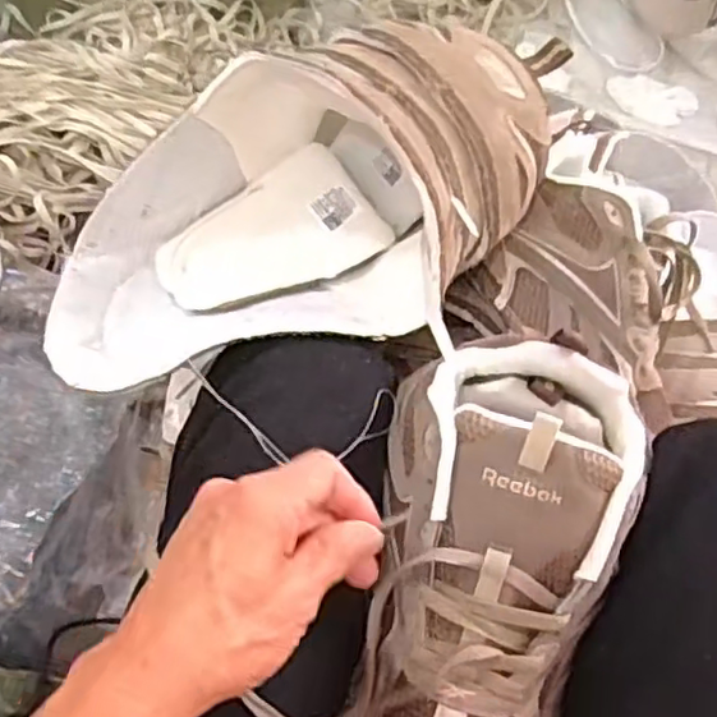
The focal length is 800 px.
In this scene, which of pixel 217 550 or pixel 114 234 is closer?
pixel 217 550

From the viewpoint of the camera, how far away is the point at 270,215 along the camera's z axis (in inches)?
18.71

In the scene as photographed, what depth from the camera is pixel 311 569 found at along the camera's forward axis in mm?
311

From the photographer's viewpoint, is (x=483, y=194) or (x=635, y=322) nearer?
(x=483, y=194)

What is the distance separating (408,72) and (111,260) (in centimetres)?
19.7

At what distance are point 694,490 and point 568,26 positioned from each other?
2.576 feet

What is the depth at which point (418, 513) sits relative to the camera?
36.2 centimetres

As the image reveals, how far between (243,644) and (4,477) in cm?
43.1

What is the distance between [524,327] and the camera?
46.5 cm

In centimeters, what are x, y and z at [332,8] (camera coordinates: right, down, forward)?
(-3.1, -42.0, 95.2)

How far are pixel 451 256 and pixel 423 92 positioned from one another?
90mm

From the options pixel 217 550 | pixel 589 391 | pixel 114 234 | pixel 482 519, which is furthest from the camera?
pixel 114 234

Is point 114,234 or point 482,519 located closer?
point 482,519

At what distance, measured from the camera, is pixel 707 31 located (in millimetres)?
948

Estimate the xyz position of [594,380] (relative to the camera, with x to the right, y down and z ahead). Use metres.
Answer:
(0.114, 0.010, 0.390)

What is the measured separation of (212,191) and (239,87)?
0.068m

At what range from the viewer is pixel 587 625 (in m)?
0.371

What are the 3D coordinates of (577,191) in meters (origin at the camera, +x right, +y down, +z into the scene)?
(0.127, -0.097, 0.469)

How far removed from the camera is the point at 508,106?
1.432ft

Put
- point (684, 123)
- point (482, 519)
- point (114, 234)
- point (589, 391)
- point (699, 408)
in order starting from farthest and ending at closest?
point (684, 123) > point (699, 408) > point (114, 234) > point (589, 391) > point (482, 519)

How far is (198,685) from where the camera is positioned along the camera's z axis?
0.273 m

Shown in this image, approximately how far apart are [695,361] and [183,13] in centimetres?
64.8

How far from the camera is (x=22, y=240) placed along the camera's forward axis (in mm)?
760
